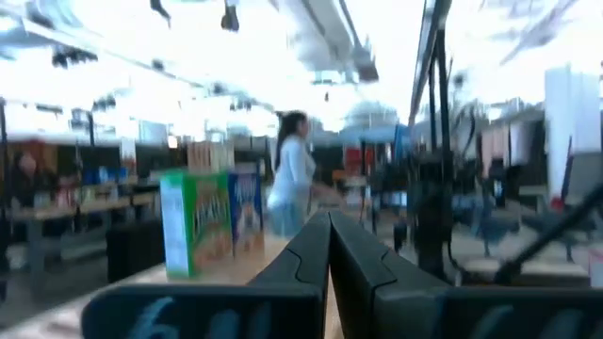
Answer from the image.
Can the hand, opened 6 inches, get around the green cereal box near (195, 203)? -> yes
